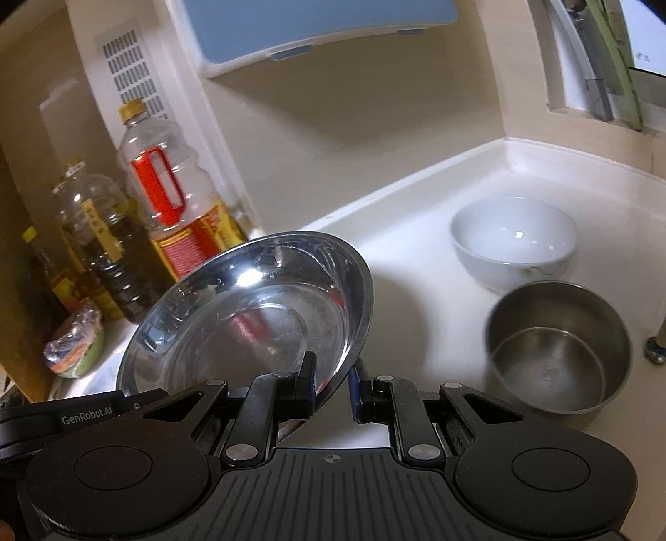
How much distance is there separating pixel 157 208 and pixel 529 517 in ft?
1.283

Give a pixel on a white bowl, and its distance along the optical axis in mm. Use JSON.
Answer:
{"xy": [512, 241], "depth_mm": 282}

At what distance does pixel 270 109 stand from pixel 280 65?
53 millimetres

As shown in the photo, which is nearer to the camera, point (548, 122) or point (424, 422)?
point (424, 422)

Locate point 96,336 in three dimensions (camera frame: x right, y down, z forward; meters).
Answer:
(-0.372, 0.076, 0.384)

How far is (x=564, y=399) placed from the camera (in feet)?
0.556

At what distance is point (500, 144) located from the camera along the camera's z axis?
456 millimetres

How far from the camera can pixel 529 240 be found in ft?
0.886

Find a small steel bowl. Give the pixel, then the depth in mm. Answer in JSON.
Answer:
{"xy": [558, 350], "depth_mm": 200}

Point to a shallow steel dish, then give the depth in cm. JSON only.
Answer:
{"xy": [258, 316], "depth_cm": 22.6}

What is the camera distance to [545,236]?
0.830ft

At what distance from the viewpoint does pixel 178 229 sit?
334 millimetres

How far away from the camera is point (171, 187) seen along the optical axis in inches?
12.55

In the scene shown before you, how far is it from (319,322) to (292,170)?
207 mm

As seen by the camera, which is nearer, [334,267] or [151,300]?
[334,267]

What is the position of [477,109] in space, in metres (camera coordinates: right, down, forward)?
(0.243, -0.298, 0.415)

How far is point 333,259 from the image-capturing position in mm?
211

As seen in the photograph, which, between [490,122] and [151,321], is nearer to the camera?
[151,321]

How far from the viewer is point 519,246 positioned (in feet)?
0.906

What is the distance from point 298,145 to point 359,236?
0.453ft
